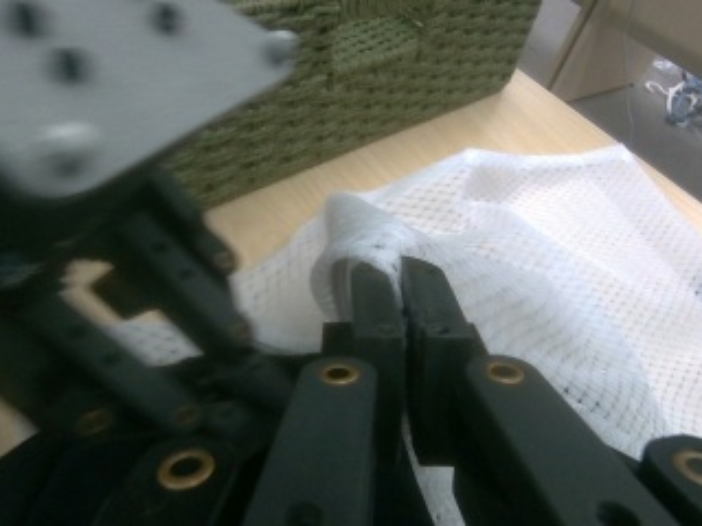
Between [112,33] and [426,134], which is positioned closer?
[112,33]

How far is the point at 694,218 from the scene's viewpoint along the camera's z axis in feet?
1.25

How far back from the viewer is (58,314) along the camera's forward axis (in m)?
0.10

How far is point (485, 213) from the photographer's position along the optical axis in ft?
1.00

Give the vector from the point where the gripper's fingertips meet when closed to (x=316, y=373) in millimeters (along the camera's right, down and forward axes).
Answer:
(-13, 10, -42)

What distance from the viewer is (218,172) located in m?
0.28

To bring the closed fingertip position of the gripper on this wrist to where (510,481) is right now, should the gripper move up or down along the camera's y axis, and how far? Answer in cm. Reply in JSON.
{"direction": "down", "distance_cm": 1.9}

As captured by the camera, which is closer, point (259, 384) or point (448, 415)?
point (448, 415)

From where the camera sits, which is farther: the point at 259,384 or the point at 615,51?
the point at 615,51

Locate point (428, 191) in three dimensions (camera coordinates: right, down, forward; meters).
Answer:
(0.048, -0.044, 0.295)

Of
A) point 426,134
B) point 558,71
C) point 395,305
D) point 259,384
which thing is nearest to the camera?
point 395,305

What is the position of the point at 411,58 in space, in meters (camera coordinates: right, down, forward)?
(0.042, -0.144, 0.334)

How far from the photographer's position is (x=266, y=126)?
28.7 cm

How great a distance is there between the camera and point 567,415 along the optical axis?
0.201 ft

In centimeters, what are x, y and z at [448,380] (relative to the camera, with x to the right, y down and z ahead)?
(1.6, 2.0, 8.1)

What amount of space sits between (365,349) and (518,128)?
1.277 feet

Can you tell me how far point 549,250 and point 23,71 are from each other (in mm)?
292

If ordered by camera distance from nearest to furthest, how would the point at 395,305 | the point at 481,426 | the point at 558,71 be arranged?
the point at 481,426 → the point at 395,305 → the point at 558,71

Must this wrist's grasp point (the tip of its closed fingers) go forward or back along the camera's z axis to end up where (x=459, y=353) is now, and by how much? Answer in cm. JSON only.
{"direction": "back", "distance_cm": 3.2}

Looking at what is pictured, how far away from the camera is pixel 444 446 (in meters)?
0.08

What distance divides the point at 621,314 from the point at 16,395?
0.983 feet

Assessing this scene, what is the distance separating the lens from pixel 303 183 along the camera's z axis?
33.2 cm

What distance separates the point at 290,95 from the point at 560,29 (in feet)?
5.66

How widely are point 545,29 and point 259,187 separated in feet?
5.71

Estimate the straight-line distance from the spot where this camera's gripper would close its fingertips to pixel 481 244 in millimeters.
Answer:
191

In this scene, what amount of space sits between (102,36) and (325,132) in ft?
0.84

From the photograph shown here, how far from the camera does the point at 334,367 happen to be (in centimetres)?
7.2
